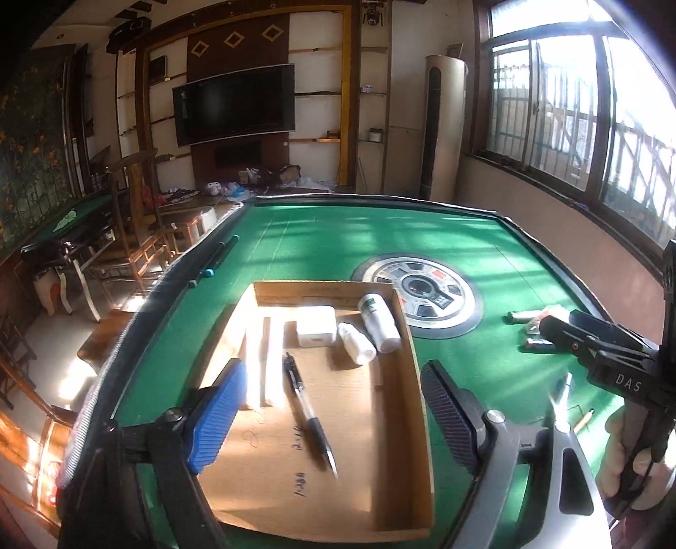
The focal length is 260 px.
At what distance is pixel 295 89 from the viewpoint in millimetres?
1823

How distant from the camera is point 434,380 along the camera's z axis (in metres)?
0.088

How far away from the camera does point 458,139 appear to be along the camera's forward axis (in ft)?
5.718

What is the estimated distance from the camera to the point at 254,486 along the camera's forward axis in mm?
173

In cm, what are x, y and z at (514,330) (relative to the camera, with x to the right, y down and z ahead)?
(28.4, 6.1, 33.4)

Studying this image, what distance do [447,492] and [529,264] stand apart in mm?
565

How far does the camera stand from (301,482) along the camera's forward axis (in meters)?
0.181

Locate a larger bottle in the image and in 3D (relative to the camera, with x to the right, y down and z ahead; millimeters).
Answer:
(378,323), at (53, 37, 303)

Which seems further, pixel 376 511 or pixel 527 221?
pixel 527 221

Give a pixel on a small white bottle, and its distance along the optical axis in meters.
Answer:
(359,348), 0.278 meters

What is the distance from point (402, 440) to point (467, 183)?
7.576 feet

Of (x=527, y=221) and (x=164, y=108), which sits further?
(x=164, y=108)

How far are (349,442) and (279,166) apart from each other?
2.558m

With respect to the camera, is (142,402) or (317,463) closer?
(317,463)

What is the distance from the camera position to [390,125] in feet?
6.317

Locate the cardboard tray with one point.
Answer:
(415, 406)

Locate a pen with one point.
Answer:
(308, 406)

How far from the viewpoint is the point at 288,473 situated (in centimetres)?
18.7

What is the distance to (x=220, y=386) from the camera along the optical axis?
9.0 centimetres

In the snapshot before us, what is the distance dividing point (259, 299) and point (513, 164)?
1.979 m

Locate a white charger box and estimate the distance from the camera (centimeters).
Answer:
[316, 325], 30.7 centimeters

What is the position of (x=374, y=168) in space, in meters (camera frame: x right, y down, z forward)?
(0.381, -1.164, 2.237)
